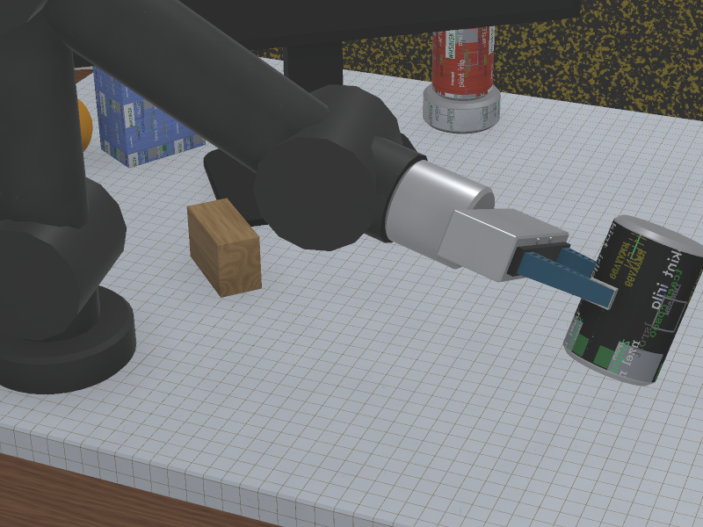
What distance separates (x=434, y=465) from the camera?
1.135 metres

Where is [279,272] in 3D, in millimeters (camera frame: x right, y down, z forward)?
(-65, 8, 1395)

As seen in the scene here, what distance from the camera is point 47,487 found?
2392mm

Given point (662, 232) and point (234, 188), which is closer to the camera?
point (662, 232)

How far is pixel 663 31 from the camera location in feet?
5.653

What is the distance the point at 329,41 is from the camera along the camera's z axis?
1490mm

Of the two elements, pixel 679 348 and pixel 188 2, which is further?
pixel 188 2

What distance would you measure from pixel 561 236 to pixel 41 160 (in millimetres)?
406

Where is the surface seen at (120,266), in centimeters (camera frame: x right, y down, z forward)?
(-21.2, 0.3, 140.9)

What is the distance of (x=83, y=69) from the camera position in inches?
154.94

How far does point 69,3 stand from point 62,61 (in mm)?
53

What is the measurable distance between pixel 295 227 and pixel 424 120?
0.510 meters

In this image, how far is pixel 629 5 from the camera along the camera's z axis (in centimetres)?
172.5

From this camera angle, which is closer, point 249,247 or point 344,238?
point 344,238

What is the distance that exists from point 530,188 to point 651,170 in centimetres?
13.4

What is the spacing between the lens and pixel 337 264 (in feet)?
4.614

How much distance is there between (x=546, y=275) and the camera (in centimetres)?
110.7
